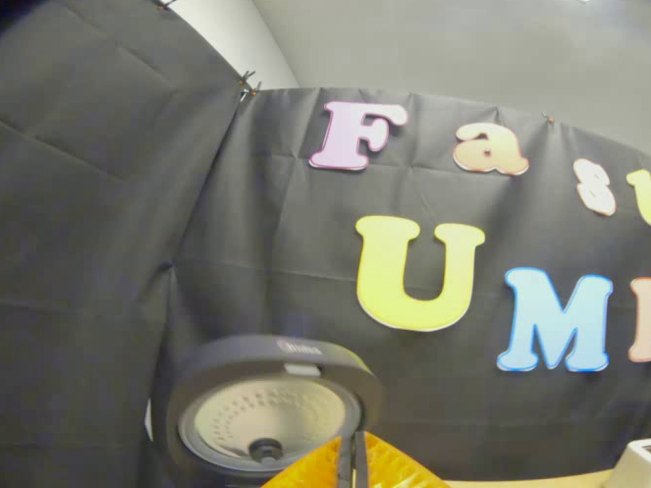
Operator: Depth comparison between pixel (85, 266) and the raised lid at (267, 413): which is farther?
Robot: pixel (85, 266)
Operator: Pixel (463, 216) is how far from the raised lid at (267, 413), in centimetres? Roughly is fine. Number only.
Robot: 79
Operator: So how far away from us is pixel (463, 216) in this picture, in centimetres? Roughly is fine. Number only.
Robot: 85
Operator: Which has the lower depth value, pixel (483, 467) or pixel (356, 147)?
Robot: pixel (483, 467)
Operator: How far off is pixel (356, 147) from pixel (483, 467), in centimetres? Roughly is fine. Number only.
Robot: 120
Operator: How far does the camera sit from pixel (378, 248), in centimetres? Roughly is fine. Number only.
Robot: 84
Operator: Estimate the distance between the camera and pixel (480, 74). In centimetres, please. Roughly is fine. Number only.
Robot: 206
